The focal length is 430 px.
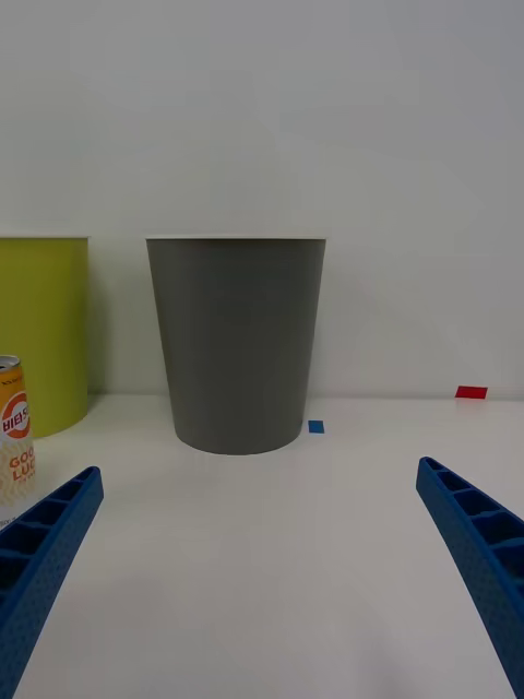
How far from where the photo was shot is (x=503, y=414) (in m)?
0.582

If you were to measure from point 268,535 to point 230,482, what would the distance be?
8.4 cm

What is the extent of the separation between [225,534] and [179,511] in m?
0.051

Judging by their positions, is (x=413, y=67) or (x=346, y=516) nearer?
(x=346, y=516)

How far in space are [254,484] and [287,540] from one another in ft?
0.275

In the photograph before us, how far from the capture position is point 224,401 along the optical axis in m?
0.442

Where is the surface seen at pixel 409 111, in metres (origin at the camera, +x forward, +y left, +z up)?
(0.525, -0.185, 0.296)

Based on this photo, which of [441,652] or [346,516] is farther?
[346,516]

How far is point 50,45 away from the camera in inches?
20.18

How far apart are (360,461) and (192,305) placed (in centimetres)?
24.0

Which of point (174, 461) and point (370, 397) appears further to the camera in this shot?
point (370, 397)

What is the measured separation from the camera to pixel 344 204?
1.840 feet

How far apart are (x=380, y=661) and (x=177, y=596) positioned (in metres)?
0.129

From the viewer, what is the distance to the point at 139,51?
51.2 cm

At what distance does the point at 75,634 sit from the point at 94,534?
9.1 cm

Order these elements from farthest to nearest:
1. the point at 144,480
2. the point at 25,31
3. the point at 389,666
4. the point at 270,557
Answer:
the point at 25,31 → the point at 144,480 → the point at 270,557 → the point at 389,666

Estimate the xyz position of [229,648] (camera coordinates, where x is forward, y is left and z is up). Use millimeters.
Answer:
(243, 18, -171)

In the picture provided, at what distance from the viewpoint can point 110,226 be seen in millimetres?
577

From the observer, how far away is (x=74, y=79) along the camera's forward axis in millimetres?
523

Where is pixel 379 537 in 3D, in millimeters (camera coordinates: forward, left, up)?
(336, -94, -148)

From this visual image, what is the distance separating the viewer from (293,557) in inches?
12.41

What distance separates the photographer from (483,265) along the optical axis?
57.9 centimetres

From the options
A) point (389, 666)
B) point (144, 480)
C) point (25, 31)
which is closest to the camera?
point (389, 666)
